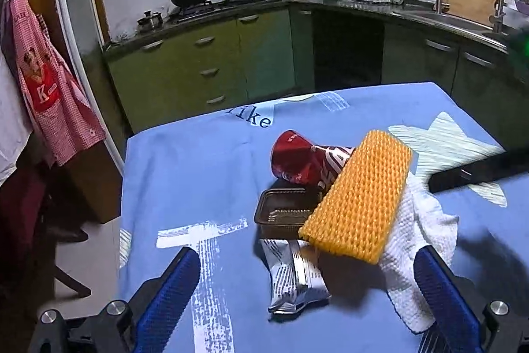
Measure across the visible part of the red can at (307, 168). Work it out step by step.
Physical size: about 4.7 cm
Endpoints: (303, 184), (314, 144)
Size in the image = sqrt((314 - 303)^2 + (184 - 144)^2) = 41 px
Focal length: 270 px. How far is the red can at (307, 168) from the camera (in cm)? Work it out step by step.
Depth = focal length * physical size / size in the image = 270 * 4.7 / 41 = 31.0 cm
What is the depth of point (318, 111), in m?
0.466
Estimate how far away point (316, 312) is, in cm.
22.5
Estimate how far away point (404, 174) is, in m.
0.249
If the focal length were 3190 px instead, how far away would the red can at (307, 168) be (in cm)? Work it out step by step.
Depth = focal length * physical size / size in the image = 3190 * 4.7 / 41 = 365.7 cm
